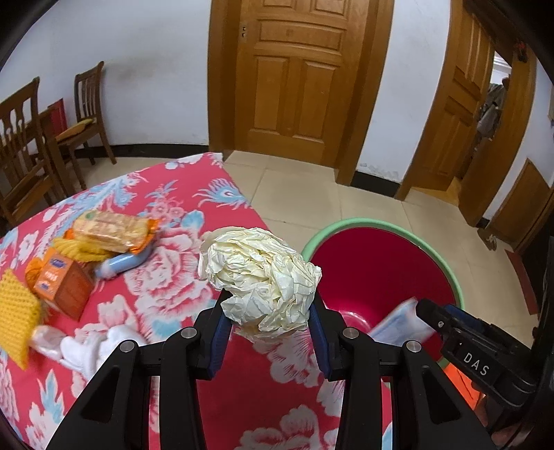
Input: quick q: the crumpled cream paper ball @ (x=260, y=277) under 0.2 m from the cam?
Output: yes
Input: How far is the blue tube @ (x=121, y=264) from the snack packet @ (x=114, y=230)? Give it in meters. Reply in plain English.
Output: About 0.036 m apart.
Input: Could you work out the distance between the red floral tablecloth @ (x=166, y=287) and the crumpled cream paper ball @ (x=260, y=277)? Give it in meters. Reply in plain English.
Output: Roughly 0.133 m.
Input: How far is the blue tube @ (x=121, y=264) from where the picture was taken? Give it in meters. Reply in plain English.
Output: 0.174 m or so.
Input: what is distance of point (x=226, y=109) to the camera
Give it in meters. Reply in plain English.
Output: 1.200 m.
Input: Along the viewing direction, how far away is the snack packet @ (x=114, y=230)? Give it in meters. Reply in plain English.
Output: 0.168 m, roughly.
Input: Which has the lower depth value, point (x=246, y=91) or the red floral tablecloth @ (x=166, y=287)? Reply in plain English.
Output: Looks like the red floral tablecloth @ (x=166, y=287).
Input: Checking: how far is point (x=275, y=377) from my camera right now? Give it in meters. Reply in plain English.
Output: Approximately 0.138 m.
